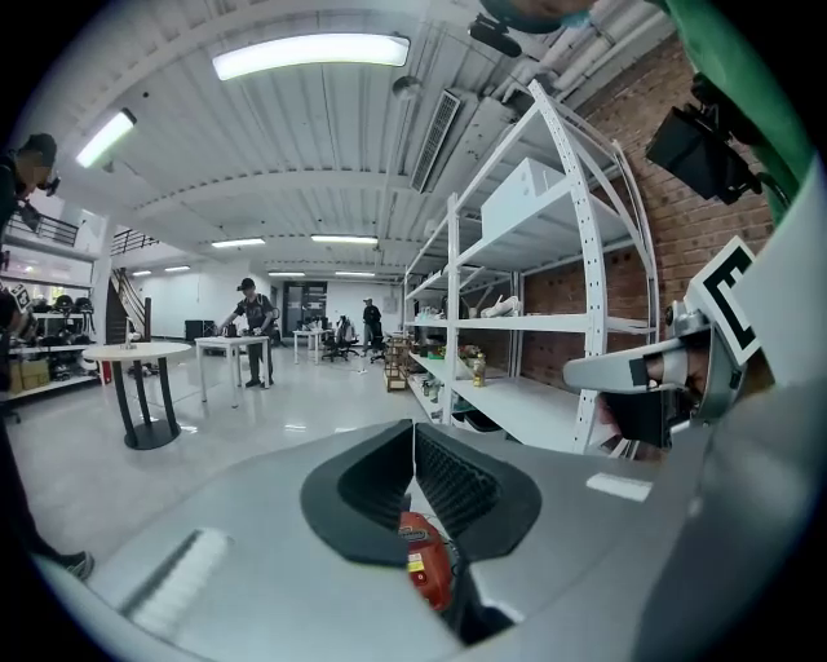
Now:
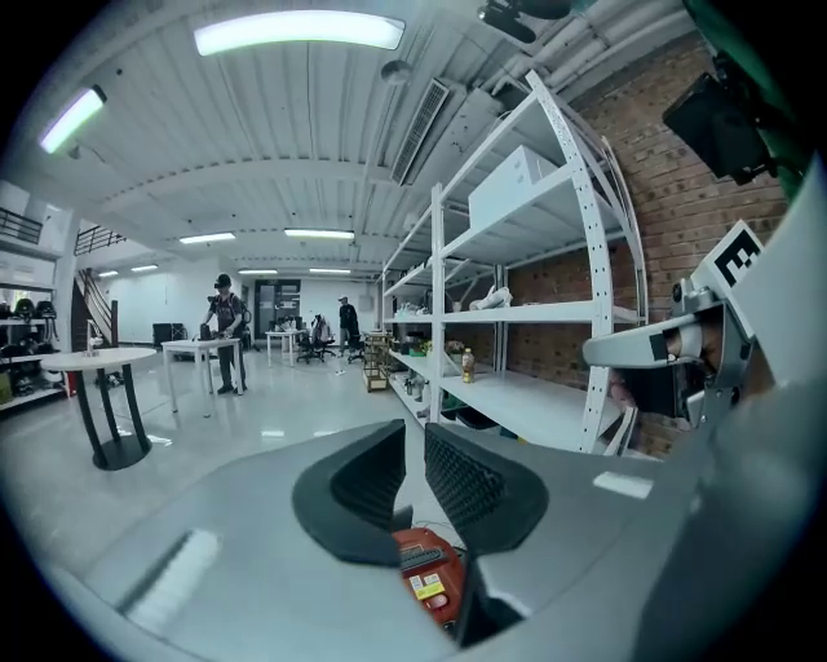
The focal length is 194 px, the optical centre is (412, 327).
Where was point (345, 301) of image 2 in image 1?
[370, 303]
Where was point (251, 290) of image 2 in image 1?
[280, 291]
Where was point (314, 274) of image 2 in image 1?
[340, 277]
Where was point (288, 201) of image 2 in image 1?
[314, 208]
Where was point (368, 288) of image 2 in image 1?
[393, 291]
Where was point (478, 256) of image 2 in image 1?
[493, 264]
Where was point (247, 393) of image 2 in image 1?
[273, 387]
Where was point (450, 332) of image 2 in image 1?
[468, 337]
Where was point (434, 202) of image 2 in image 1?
[450, 211]
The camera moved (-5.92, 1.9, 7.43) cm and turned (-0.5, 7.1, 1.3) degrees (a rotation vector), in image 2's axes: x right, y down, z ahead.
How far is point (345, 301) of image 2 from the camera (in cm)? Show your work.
Match in image 1: (370, 303)
Lens distortion: small
Without the rotation = (370, 303) rotated by (0.5, -7.1, -1.3) degrees = (343, 302)
Disparity in x = 343 - 345 = -2 px, too small to triangulate
Depth ≈ 488.4 cm
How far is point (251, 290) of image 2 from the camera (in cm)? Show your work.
Match in image 1: (280, 291)
Lens distortion: too large to triangulate
Depth ≈ 453.0 cm
